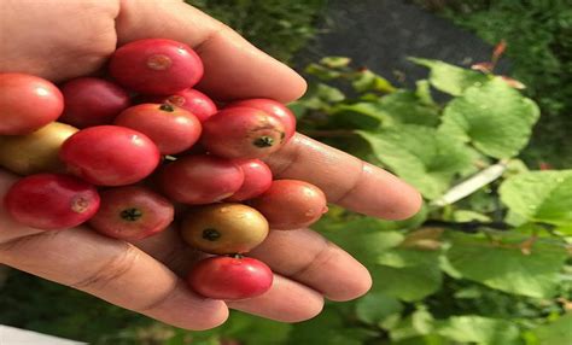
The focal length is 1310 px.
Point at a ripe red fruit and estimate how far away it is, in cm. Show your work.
Location: (110, 155)
Edge pixels: (59, 152), (159, 158)
Size in the image = √((159 - 59)² + (158 - 152)²) = 100 px
Physical size ≈ 2.4 cm
Depth = focal length · physical size / size in the image = 1310 · 2.4 / 100 = 31.4 cm
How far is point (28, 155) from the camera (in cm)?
32.0
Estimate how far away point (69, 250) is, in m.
0.332
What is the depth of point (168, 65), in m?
0.332
